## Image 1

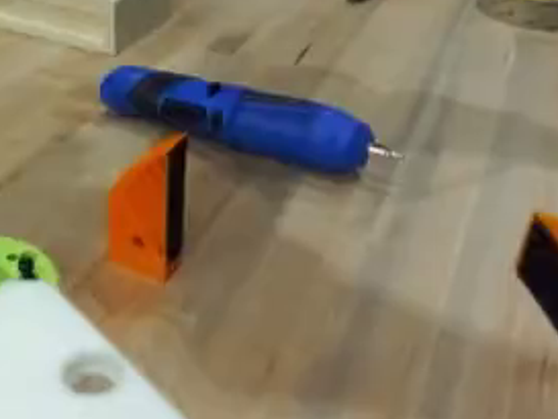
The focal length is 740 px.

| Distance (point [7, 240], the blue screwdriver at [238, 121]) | 18.8 cm. |
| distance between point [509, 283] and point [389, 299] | 7.6 cm. |
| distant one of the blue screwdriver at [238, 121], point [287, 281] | The blue screwdriver at [238, 121]. |
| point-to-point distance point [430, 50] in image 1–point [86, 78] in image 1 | 33.1 cm. |
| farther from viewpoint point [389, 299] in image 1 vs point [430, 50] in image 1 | Point [430, 50] in image 1. |
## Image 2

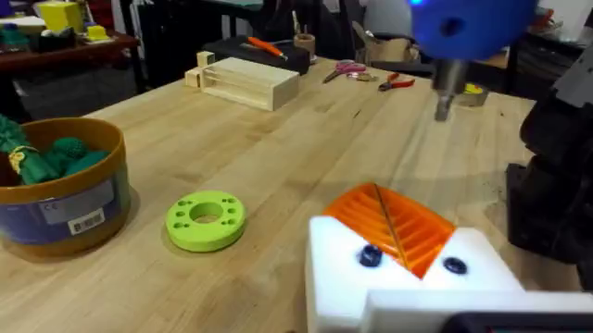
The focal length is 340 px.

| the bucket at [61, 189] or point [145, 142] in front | The bucket at [61, 189]. |
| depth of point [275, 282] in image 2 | 33.7 cm. |
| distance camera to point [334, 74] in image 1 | 66.8 cm. |
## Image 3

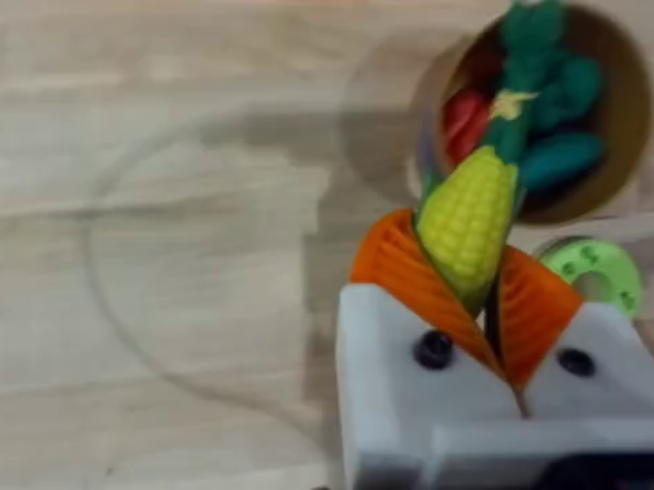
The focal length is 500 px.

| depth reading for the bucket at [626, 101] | 37.1 cm. |
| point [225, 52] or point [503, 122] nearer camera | Point [503, 122]. |
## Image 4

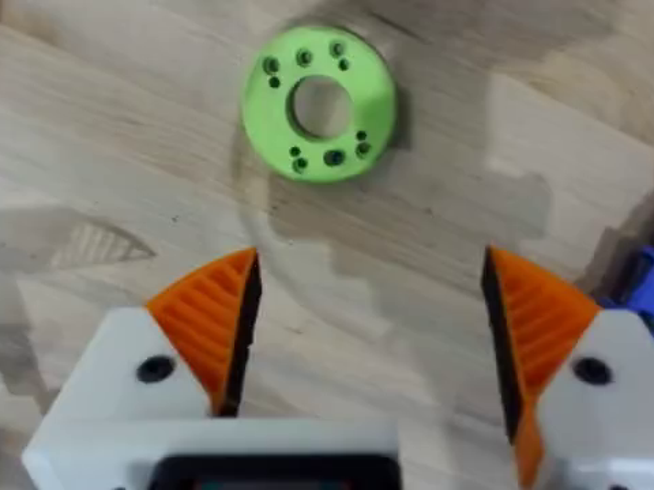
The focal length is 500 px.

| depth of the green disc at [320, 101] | 29.5 cm. |
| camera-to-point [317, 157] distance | 28.9 cm. |
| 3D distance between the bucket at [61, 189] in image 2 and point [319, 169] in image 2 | 32.5 cm. |
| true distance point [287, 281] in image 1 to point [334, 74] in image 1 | 28.8 cm. |
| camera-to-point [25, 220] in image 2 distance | 30.2 cm. |
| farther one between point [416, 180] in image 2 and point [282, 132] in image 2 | Point [282, 132] in image 2. |
